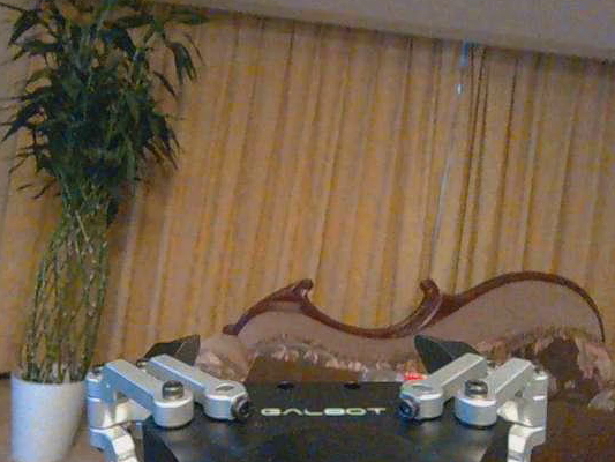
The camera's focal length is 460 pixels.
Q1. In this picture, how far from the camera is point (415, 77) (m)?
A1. 2.62

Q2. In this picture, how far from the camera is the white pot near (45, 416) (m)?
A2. 1.78

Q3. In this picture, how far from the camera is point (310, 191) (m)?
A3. 2.58

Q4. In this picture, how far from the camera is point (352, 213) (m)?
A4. 2.59

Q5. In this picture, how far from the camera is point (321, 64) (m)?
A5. 2.61

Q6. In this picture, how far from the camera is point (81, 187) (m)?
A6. 1.87

